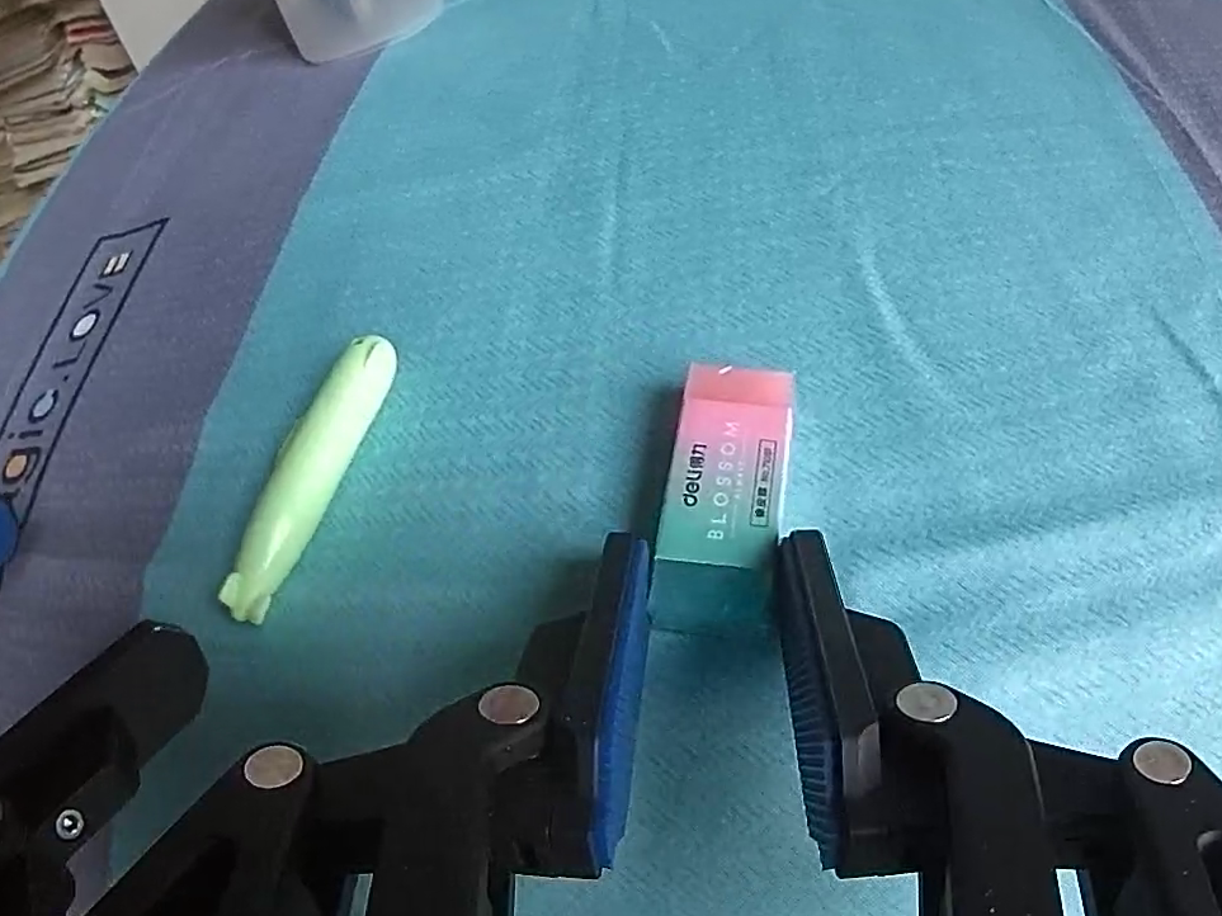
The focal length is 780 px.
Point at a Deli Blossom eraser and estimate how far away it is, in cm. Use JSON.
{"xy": [729, 467], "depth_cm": 12.8}
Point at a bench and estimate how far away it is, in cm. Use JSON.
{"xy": [847, 147], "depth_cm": 19.3}
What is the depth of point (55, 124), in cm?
79.3
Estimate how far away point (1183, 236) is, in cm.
16.2
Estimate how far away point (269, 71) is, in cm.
27.3
